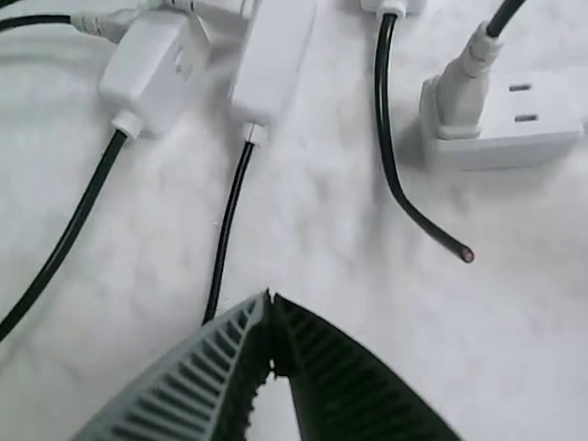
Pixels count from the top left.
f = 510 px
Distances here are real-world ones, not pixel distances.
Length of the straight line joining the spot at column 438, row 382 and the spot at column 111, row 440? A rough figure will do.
about 0.10 meters

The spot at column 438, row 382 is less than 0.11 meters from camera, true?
no

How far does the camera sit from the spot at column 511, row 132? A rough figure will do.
about 0.15 meters

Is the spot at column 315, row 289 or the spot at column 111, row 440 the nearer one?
the spot at column 111, row 440

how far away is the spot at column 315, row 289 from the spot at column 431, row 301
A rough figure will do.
about 0.04 meters

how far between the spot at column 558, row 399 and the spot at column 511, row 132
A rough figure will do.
about 0.08 meters

